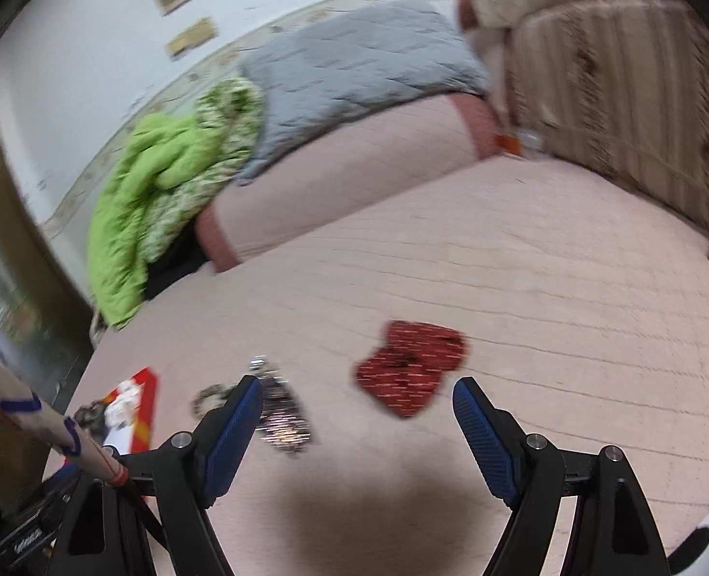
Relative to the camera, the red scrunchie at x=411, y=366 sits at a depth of 0.212 m.
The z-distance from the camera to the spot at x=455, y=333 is 0.224 m.
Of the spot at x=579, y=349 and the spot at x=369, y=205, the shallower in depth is the spot at x=579, y=349.
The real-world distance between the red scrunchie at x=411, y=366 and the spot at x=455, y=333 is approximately 0.045 m.
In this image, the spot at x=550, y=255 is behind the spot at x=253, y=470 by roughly 0.061 m.
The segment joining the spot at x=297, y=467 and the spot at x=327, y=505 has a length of 0.047 m.
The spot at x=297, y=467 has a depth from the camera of 0.209 m.
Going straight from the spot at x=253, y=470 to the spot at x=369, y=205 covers 0.561 m.
